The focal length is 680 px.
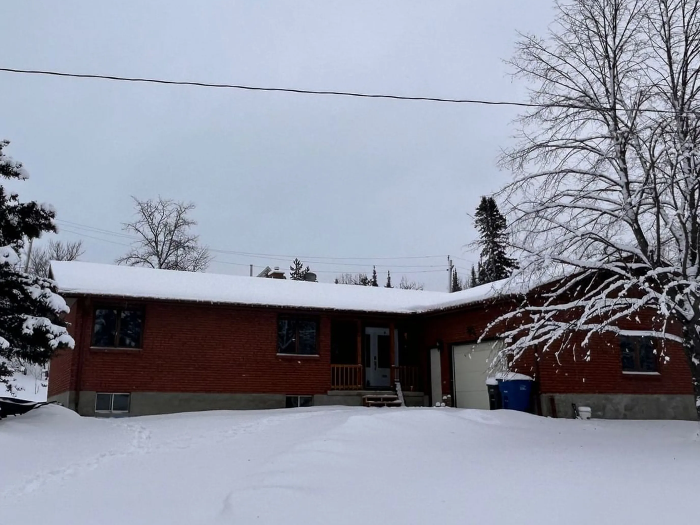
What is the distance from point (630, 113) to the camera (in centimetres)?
1282

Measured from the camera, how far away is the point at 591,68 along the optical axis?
548 inches

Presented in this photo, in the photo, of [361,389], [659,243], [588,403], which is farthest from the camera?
[361,389]

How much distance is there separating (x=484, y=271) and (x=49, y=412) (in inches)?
1792

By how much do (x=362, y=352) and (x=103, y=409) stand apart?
8.55 m

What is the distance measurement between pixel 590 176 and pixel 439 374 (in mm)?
9803

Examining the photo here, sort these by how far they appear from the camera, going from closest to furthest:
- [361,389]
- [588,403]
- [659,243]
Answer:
1. [659,243]
2. [588,403]
3. [361,389]

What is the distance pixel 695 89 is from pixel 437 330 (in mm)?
11362

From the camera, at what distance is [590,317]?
12415mm

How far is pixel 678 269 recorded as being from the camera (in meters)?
12.0

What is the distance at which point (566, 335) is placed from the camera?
1759 cm

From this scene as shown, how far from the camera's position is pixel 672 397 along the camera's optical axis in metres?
19.7

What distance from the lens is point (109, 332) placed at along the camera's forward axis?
19.2m

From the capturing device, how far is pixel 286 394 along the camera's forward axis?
20785 millimetres

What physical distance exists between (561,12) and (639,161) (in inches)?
156

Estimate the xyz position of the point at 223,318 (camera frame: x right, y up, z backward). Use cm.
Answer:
(-382, -168, -2037)

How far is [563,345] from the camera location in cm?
1308

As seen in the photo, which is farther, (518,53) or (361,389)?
(361,389)

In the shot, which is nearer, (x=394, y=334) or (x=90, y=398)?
(x=90, y=398)

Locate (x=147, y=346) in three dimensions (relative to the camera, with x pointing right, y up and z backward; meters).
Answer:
(-5.78, -2.39, -19.32)

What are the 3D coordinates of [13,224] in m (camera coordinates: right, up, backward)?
(-7.07, 0.79, -14.07)

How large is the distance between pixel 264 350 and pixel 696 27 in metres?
14.1

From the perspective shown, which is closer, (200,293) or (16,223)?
(16,223)
